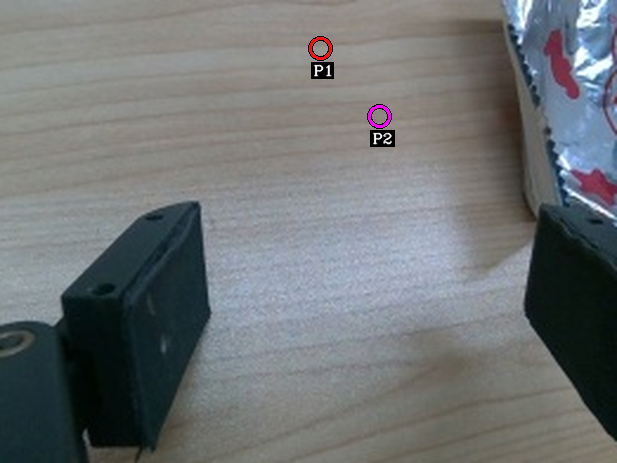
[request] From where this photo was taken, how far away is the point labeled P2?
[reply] 5.5 inches
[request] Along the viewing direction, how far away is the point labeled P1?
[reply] 5.8 inches
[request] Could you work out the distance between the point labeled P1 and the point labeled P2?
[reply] 1.1 inches
